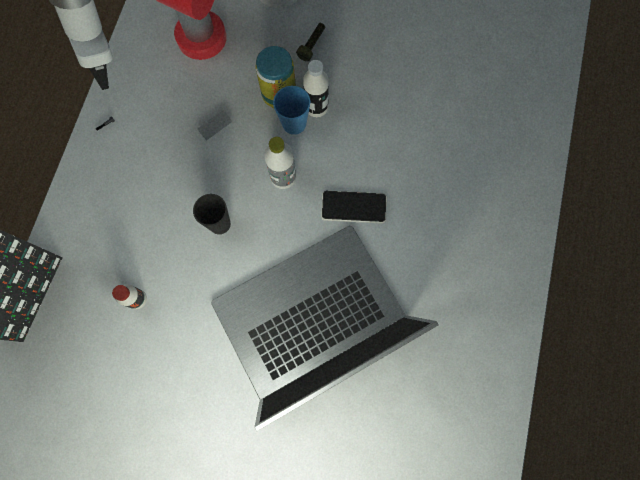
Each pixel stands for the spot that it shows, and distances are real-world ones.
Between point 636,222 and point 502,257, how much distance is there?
1212 millimetres

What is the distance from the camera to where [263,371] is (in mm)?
1047

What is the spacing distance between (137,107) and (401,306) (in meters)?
0.763

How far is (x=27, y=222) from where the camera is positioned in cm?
201.5

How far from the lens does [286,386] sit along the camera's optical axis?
101.5 cm

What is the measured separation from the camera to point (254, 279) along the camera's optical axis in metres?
1.095

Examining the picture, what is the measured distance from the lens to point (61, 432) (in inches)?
40.65

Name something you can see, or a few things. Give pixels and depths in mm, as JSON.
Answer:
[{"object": "phone", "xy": [354, 206], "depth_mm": 1138}, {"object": "laptop", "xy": [313, 323], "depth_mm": 1069}]

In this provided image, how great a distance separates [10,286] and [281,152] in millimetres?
577

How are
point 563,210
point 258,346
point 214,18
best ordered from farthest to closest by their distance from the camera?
point 563,210
point 214,18
point 258,346

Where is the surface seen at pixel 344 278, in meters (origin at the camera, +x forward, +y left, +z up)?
(1.092, -0.052, -0.082)

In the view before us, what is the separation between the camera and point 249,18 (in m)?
1.271

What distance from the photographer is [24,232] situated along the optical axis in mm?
2005

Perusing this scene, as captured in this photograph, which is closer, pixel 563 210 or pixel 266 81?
pixel 266 81

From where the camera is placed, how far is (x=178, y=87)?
4.019 ft

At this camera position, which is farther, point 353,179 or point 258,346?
point 353,179

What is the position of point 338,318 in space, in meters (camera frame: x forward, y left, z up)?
(1.071, -0.038, -0.163)

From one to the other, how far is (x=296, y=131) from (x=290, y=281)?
34.4 centimetres
